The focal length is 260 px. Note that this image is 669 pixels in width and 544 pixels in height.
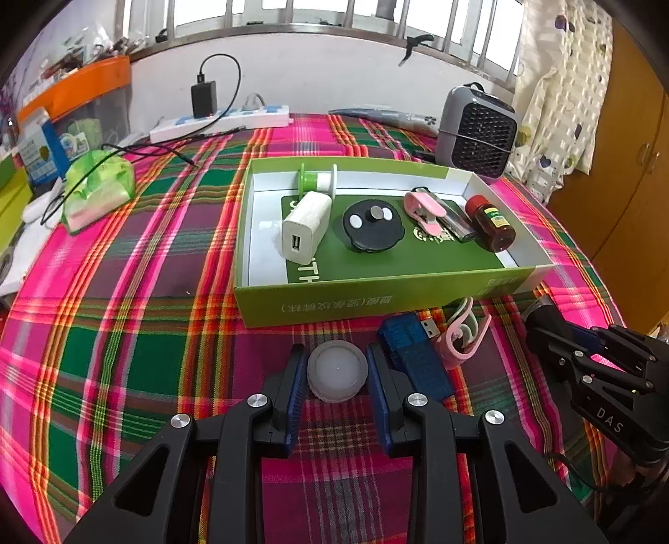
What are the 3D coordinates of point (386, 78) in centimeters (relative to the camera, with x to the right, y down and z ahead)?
(13.3, -51.2, 48.0)

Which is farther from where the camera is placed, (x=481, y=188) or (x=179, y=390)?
(x=481, y=188)

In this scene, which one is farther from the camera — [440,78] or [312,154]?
[440,78]

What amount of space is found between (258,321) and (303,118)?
1.420 ft

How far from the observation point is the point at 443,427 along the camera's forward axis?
0.202 ft

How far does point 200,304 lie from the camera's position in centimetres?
14.1

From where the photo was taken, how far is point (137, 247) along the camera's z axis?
0.547ft

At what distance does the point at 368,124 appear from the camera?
0.42 m

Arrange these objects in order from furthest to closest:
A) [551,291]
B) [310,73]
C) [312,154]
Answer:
1. [310,73]
2. [312,154]
3. [551,291]

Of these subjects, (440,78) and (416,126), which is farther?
(440,78)

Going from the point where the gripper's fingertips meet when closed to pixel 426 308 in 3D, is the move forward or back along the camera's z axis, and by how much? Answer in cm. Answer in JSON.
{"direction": "forward", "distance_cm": 2.4}

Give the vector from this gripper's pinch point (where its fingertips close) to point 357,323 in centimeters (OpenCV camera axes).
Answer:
(1.4, -1.3, 1.6)

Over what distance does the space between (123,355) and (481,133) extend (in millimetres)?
417

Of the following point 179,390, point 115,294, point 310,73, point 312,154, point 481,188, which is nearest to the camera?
point 179,390

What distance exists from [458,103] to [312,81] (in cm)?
39.9

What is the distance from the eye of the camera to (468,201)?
220 millimetres

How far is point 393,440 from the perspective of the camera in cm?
6.4

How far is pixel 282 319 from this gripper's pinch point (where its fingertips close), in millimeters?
31

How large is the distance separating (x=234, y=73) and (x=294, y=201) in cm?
48.4

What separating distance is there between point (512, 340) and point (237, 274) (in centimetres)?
18.2

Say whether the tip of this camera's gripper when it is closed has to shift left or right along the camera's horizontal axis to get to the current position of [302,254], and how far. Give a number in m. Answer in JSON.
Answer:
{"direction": "left", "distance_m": 0.020}

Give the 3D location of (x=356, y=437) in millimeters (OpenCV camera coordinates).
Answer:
(11, 72, 106)

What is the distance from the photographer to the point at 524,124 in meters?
0.43

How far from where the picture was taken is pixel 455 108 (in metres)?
0.24

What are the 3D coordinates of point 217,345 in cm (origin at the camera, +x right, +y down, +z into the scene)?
(-6.3, 3.3, 12.7)

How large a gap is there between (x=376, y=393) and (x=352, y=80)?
658 mm

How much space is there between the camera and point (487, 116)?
0.755 ft
